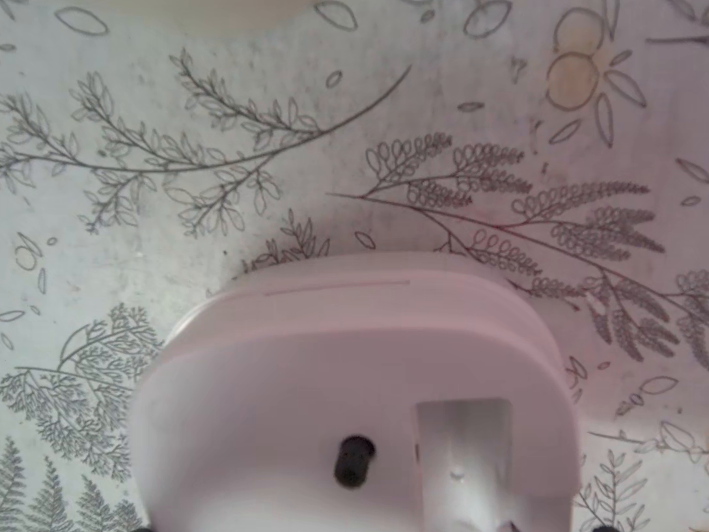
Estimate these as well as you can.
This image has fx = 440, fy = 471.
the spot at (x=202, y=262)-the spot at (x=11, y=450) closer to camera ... The spot at (x=202, y=262)
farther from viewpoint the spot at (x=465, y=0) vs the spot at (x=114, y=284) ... The spot at (x=114, y=284)
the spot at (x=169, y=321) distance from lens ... 122 millimeters
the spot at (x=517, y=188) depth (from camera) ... 101 millimeters
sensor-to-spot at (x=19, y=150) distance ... 113 millimeters
